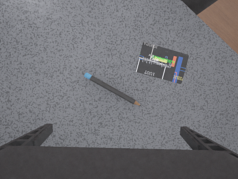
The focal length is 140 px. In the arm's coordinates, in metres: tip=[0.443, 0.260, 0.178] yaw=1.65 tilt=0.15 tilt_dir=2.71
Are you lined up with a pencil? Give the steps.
Pencil: pixel (111, 89)
Spot straight below the gripper: (111, 103)
Error right in the picture ≈ 0.000 m
Error up in the picture ≈ 0.026 m
Picture right, in the arm's axes = (cos(yaw), sin(yaw)) = (cos(1.65), sin(1.65)) = (-0.079, 0.997)
Picture up, in the arm's axes = (-sin(yaw), cos(yaw)) = (-0.997, -0.079)
Move = error right · picture right + error up · picture up = 0.000 · (-0.079, 0.997) + 0.026 · (-0.997, -0.079) = (-0.026, -0.002) m
Goal = tip + move = (0.443, 0.260) + (-0.026, -0.002) = (0.417, 0.258) m
Length of the move = √((-0.026)² + (-0.002)²) = 0.026 m
Lined up (within 0.02 m)? 0.026 ≥ 0.02, so no
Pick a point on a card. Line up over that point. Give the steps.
Card: pixel (162, 63)
Spot straight below the gripper: (111, 103)
Error right in the picture ≈ 0.089 m
Error up in the picture ≈ 0.071 m
Picture right, in the arm's axes = (cos(yaw), sin(yaw)) = (cos(1.65), sin(1.65)) = (-0.079, 0.997)
Picture up, in the arm's axes = (-sin(yaw), cos(yaw)) = (-0.997, -0.079)
Move = error right · picture right + error up · picture up = 0.089 · (-0.079, 0.997) + 0.071 · (-0.997, -0.079) = (-0.078, 0.083) m
Goal = tip + move = (0.443, 0.260) + (-0.078, 0.083) = (0.365, 0.343) m
Length of the move = √((-0.078)² + 0.083²) = 0.114 m
Already lined up (within 0.02 m)? 0.114 ≥ 0.02, so no
